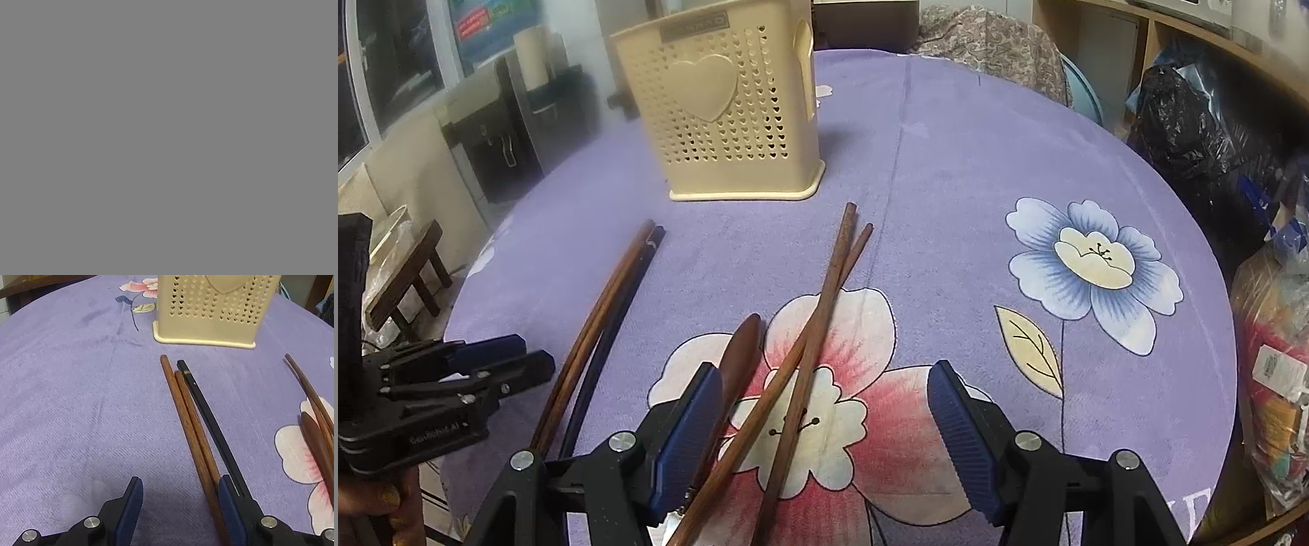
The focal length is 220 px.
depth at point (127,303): 0.33 m
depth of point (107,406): 0.17 m
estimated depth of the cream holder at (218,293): 0.21 m
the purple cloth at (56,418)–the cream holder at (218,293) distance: 0.20 m
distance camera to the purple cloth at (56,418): 0.16 m
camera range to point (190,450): 0.15 m
